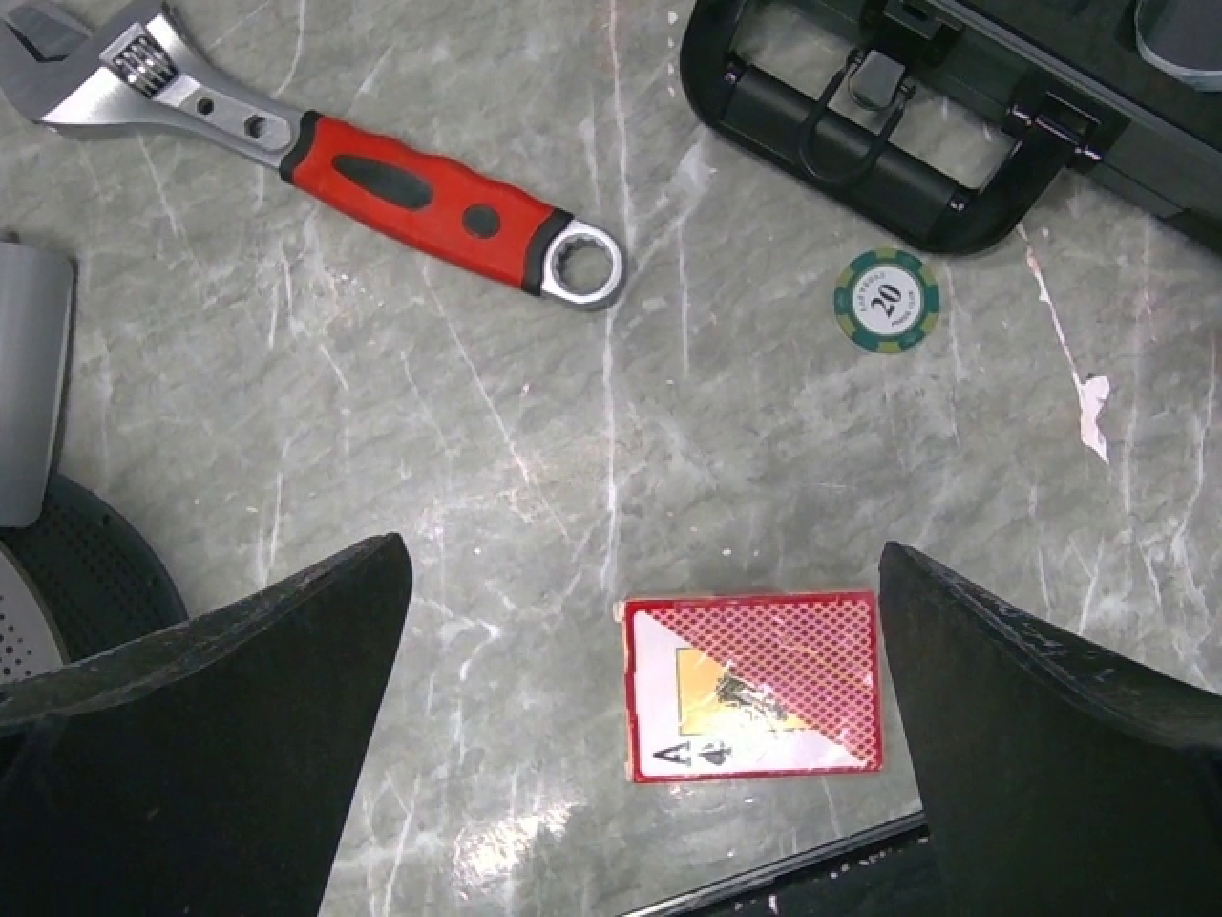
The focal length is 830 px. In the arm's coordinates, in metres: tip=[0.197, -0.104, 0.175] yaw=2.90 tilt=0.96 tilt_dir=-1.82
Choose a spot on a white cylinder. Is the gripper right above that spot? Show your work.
White cylinder: pixel (12, 373)
Spot straight below the gripper: (650, 541)
Offset right in the image ≈ -0.238 m
Offset up in the image ≈ 0.059 m
Image right, in the arm's axes = (cos(yaw), sin(yaw)) = (cos(2.90), sin(2.90)) = (-0.971, 0.239)
Image up, in the arm's axes = (-sin(yaw), cos(yaw)) = (-0.239, -0.971)
Move = offset right × image right + offset up × image up = -0.238 × (-0.971, 0.239) + 0.059 × (-0.239, -0.971) = (0.217, -0.114) m
New position = tip + move = (0.197, -0.104) + (0.217, -0.114) = (0.414, -0.218) m
Length of the move = √(0.217² + (-0.114)²) = 0.245 m
Lined up (within 0.02 m)? 0.245 ≥ 0.02, so no
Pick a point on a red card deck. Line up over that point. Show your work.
Red card deck: pixel (749, 682)
Spot straight below the gripper: (650, 541)
Offset right in the image ≈ 0.036 m
Offset up in the image ≈ -0.050 m
Image right, in the arm's axes = (cos(yaw), sin(yaw)) = (cos(2.90), sin(2.90)) = (-0.971, 0.239)
Image up, in the arm's axes = (-sin(yaw), cos(yaw)) = (-0.239, -0.971)
Move = offset right × image right + offset up × image up = 0.036 × (-0.971, 0.239) + (-0.050) × (-0.239, -0.971) = (-0.023, 0.057) m
New position = tip + move = (0.197, -0.104) + (-0.023, 0.057) = (0.174, -0.047) m
Length of the move = √((-0.023)² + 0.057²) = 0.061 m
Already lined up (within 0.02 m)? 0.061 ≥ 0.02, so no
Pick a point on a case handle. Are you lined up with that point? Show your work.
Case handle: pixel (869, 146)
Spot straight below the gripper: (650, 541)
Offset right in the image ≈ 0.077 m
Offset up in the image ≈ 0.143 m
Image right, in the arm's axes = (cos(yaw), sin(yaw)) = (cos(2.90), sin(2.90)) = (-0.971, 0.239)
Image up, in the arm's axes = (-sin(yaw), cos(yaw)) = (-0.239, -0.971)
Move = offset right × image right + offset up × image up = 0.077 × (-0.971, 0.239) + 0.143 × (-0.239, -0.971) = (-0.109, -0.120) m
New position = tip + move = (0.197, -0.104) + (-0.109, -0.120) = (0.088, -0.224) m
Length of the move = √((-0.109)² + (-0.120)²) = 0.162 m
Lined up (within 0.02 m)? 0.162 ≥ 0.02, so no
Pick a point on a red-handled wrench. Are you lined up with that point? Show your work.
Red-handled wrench: pixel (382, 180)
Spot straight below the gripper: (650, 541)
Offset right in the image ≈ -0.100 m
Offset up in the image ≈ 0.132 m
Image right, in the arm's axes = (cos(yaw), sin(yaw)) = (cos(2.90), sin(2.90)) = (-0.971, 0.239)
Image up, in the arm's axes = (-sin(yaw), cos(yaw)) = (-0.239, -0.971)
Move = offset right × image right + offset up × image up = -0.100 × (-0.971, 0.239) + 0.132 × (-0.239, -0.971) = (0.066, -0.152) m
New position = tip + move = (0.197, -0.104) + (0.066, -0.152) = (0.263, -0.256) m
Length of the move = √(0.066² + (-0.152)²) = 0.166 m
Lined up (within 0.02 m)? 0.166 ≥ 0.02, so no
